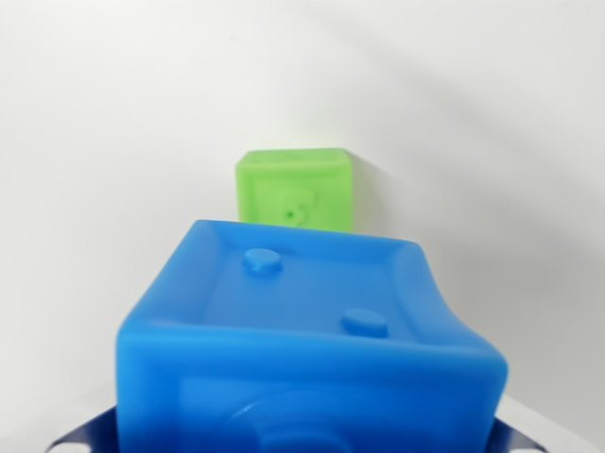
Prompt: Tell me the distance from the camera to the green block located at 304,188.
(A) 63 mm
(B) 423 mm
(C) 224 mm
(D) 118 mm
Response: C

